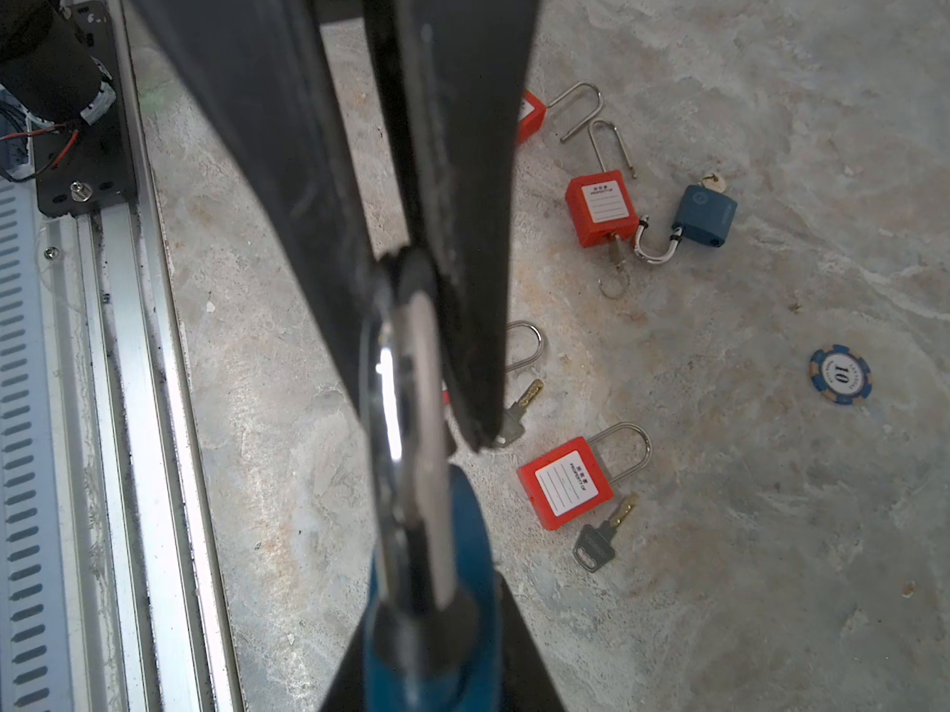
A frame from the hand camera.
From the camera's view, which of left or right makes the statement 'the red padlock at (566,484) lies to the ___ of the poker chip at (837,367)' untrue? right
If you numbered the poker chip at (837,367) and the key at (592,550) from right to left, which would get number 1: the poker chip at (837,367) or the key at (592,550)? the poker chip
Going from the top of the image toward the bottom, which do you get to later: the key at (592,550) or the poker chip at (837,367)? the key
